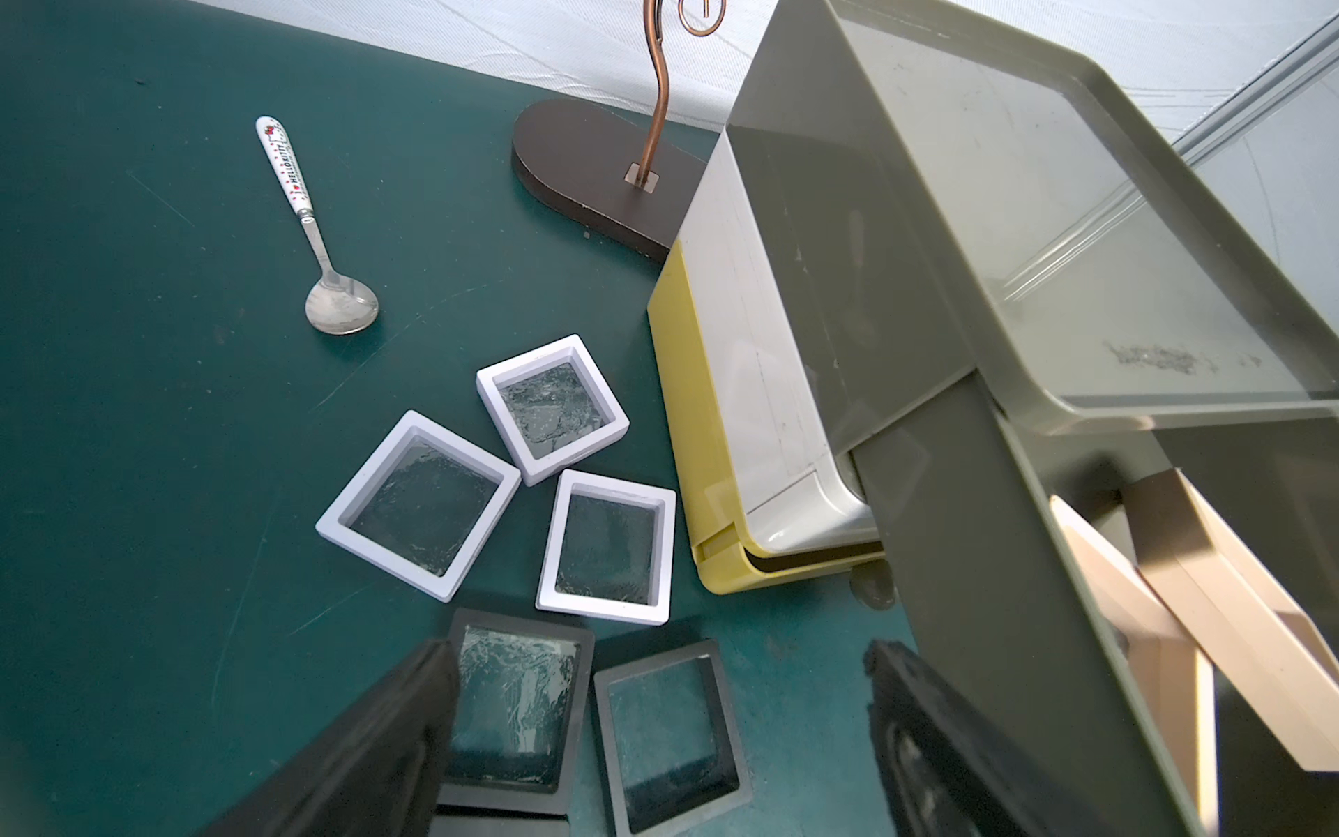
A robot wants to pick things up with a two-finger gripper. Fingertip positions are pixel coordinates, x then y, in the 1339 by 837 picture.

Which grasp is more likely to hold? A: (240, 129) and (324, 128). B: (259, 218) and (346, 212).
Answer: B

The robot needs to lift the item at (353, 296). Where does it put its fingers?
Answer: [[278, 229], [339, 223]]

